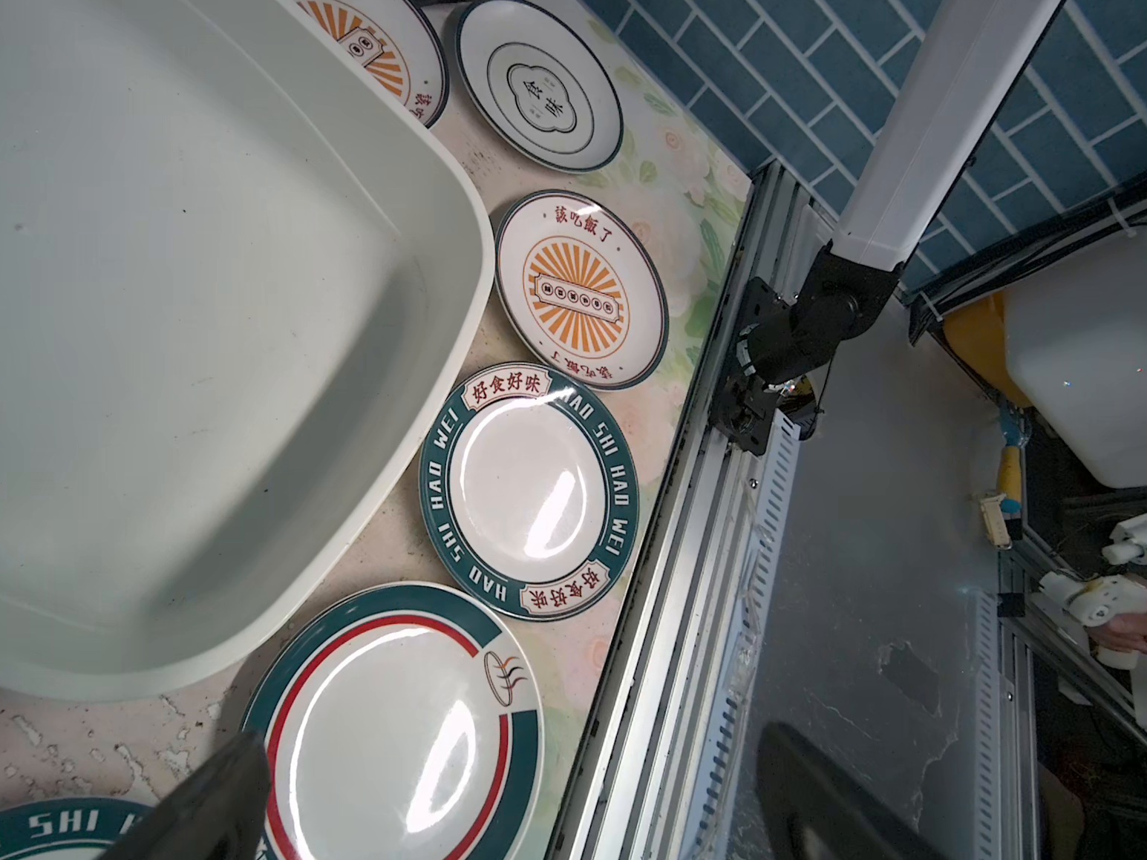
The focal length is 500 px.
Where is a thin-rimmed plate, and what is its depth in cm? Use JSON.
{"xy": [393, 710], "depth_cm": 30.5}
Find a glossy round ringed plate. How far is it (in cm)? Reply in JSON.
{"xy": [526, 463], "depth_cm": 38.7}
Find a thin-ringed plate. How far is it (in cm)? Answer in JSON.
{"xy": [363, 12], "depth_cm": 41.8}
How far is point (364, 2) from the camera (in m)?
0.421
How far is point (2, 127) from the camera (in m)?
0.279
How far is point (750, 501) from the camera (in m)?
0.491
